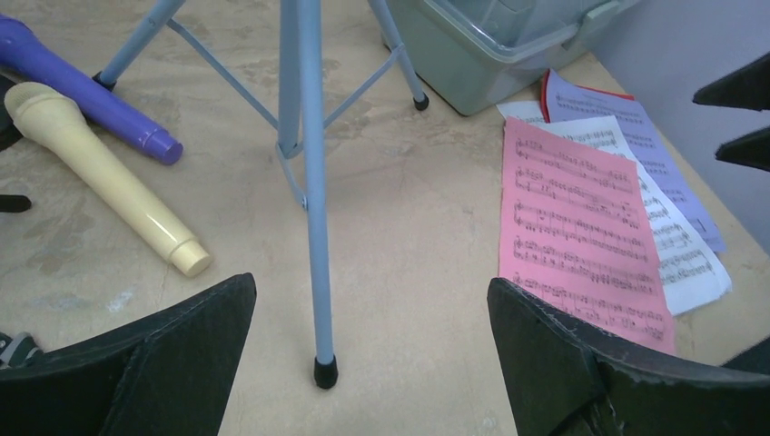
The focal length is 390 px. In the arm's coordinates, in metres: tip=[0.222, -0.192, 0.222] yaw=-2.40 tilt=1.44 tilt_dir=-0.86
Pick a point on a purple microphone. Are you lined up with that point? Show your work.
Purple microphone: at (27, 58)
Going straight down, the gripper lands at: (320, 389)
Error right in the picture ≈ -0.311 m
Error up in the picture ≈ 0.271 m
Picture right, in the arm's axes = (cos(yaw), sin(yaw)) = (cos(-2.40), sin(-2.40)) = (-0.737, -0.675)
Picture up, in the arm's axes = (-sin(yaw), cos(yaw)) = (0.675, -0.737)
Move = error right · picture right + error up · picture up = -0.311 · (-0.737, -0.675) + 0.271 · (0.675, -0.737) = (0.412, 0.010) m
Goal = tip + move = (0.222, -0.192) + (0.412, 0.010) = (0.634, -0.182) m
Length of the move = √(0.412² + 0.010²) = 0.412 m
Lined up (within 0.02 m)? 0.412 ≥ 0.02, so no
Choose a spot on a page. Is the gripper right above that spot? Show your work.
Page: at (578, 254)
Going straight down, the gripper lands at: (320, 389)
Error right in the picture ≈ 0.287 m
Error up in the picture ≈ 0.163 m
Picture right, in the arm's axes = (cos(yaw), sin(yaw)) = (cos(-2.40), sin(-2.40)) = (-0.737, -0.675)
Picture up, in the arm's axes = (-sin(yaw), cos(yaw)) = (0.675, -0.737)
Move = error right · picture right + error up · picture up = 0.287 · (-0.737, -0.675) + 0.163 · (0.675, -0.737) = (-0.101, -0.314) m
Goal = tip + move = (0.222, -0.192) + (-0.101, -0.314) = (0.121, -0.506) m
Length of the move = √((-0.101)² + (-0.314)²) = 0.330 m
Lined up (within 0.02 m)? 0.330 ≥ 0.02, so no
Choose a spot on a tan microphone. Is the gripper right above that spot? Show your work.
Tan microphone: at (49, 122)
Going straight down, the gripper lands at: (320, 389)
Error right in the picture ≈ -0.260 m
Error up in the picture ≈ 0.196 m
Picture right, in the arm's axes = (cos(yaw), sin(yaw)) = (cos(-2.40), sin(-2.40)) = (-0.737, -0.675)
Picture up, in the arm's axes = (-sin(yaw), cos(yaw)) = (0.675, -0.737)
Move = error right · picture right + error up · picture up = -0.260 · (-0.737, -0.675) + 0.196 · (0.675, -0.737) = (0.324, 0.031) m
Goal = tip + move = (0.222, -0.192) + (0.324, 0.031) = (0.546, -0.161) m
Length of the move = √(0.324² + 0.031²) = 0.325 m
Lined up (within 0.02 m)? 0.325 ≥ 0.02, so no
